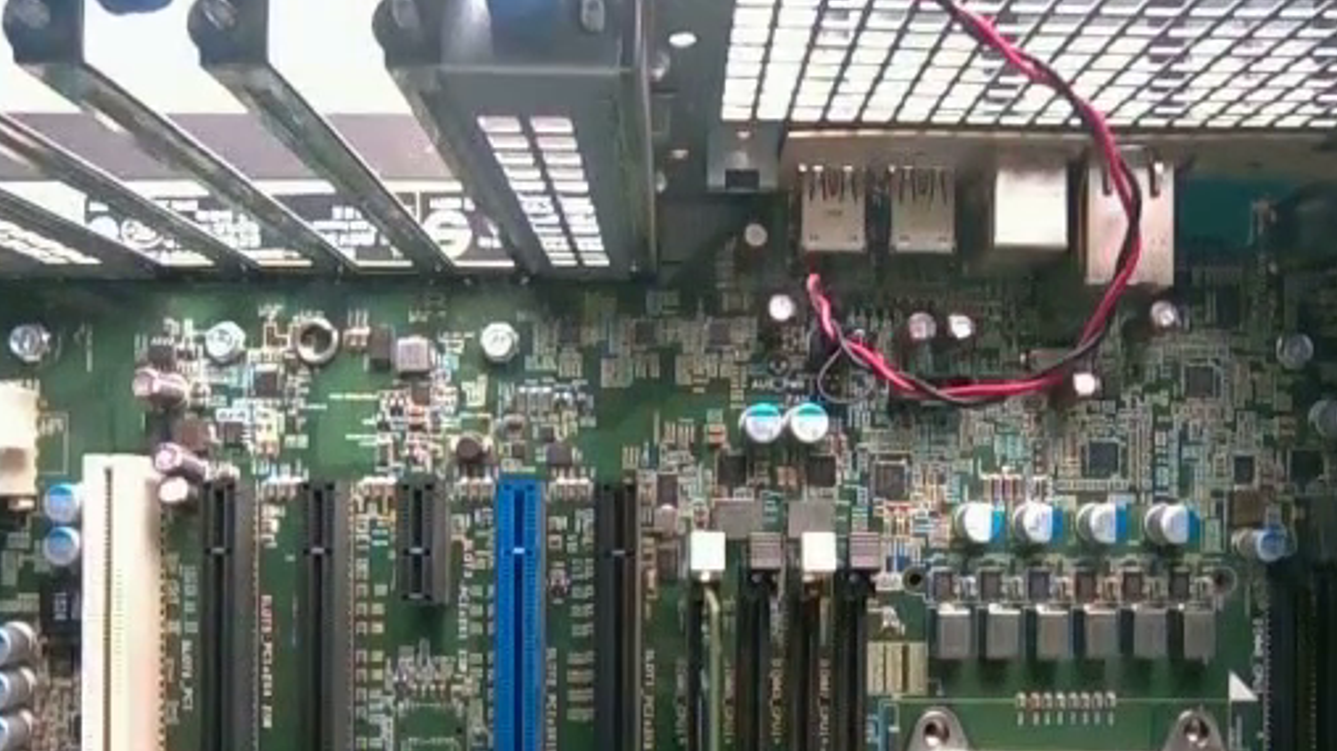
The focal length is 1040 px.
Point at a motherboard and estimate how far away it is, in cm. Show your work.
Location: (528, 596)
Edges: (37, 675), (1271, 624)
Span in the image = √((1271 − 37)² + (675 − 624)²) = 1235 px
Actual span ≈ 26.5 cm
Distance = focal length × actual span ÷ span in the image = 1040 × 26.5 ÷ 1235 = 22.3 cm
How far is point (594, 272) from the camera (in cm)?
21.5
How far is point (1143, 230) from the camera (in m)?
0.193
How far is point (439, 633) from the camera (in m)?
0.221
